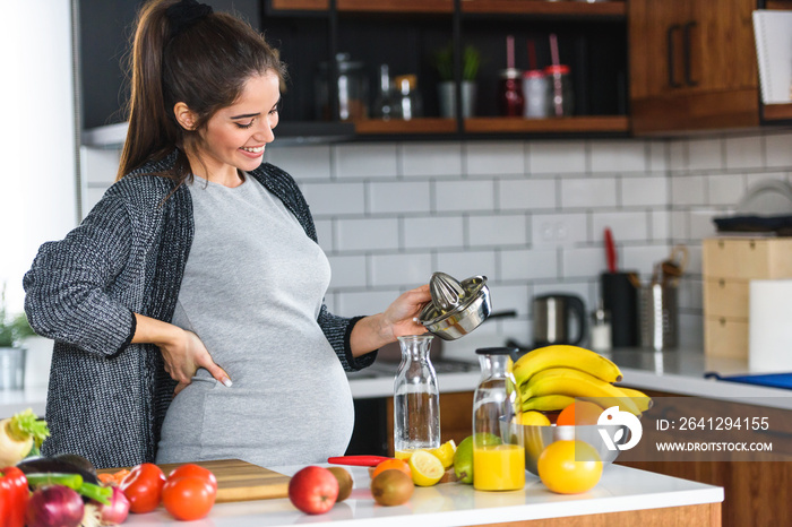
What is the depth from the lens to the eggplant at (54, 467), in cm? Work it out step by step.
Edges: (16, 466), (97, 477)
True size across the line of sight ≈ 9.7 cm
Size in the image = √((97 − 16)² + (477 − 466)²) = 82 px
Focal length ≈ 1590 px
Depth = focal length × true size ÷ size in the image = 1590 × 9.7 ÷ 82 = 188.1 cm
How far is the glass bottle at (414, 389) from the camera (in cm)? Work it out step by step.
Edges: (407, 336), (406, 459)
True size across the line of sight ≈ 17.1 cm
Size in the image = √((407 − 406)² + (459 − 336)²) = 123 px
Depth = focal length × true size ÷ size in the image = 1590 × 17.1 ÷ 123 = 221.0 cm
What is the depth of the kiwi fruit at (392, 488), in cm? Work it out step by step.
Edges: (370, 487), (414, 487)
True size across the line of sight ≈ 5.5 cm
Size in the image = 414 − 370 = 44 px
Depth = focal length × true size ÷ size in the image = 1590 × 5.5 ÷ 44 = 198.8 cm
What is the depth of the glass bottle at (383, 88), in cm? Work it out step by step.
Edges: (387, 64), (382, 119)
True size across the line of sight ≈ 14.2 cm
Size in the image = √((387 − 382)² + (119 − 64)²) = 55 px
Depth = focal length × true size ÷ size in the image = 1590 × 14.2 ÷ 55 = 410.5 cm
